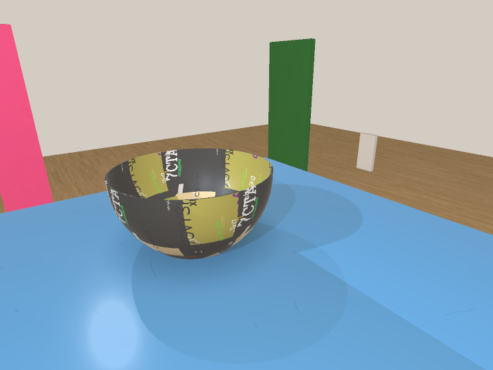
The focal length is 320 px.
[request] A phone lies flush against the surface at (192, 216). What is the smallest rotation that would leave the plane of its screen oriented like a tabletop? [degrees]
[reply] 82 degrees
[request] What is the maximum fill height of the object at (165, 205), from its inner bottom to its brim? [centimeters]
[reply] 7.7 centimetres
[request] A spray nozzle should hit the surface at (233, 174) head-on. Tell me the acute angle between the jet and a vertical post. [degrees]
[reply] 74 degrees
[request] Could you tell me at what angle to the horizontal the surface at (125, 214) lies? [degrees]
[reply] 79 degrees
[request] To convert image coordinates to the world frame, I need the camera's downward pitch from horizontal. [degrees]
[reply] 21 degrees
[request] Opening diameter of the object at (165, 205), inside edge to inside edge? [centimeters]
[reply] 16.4 centimetres
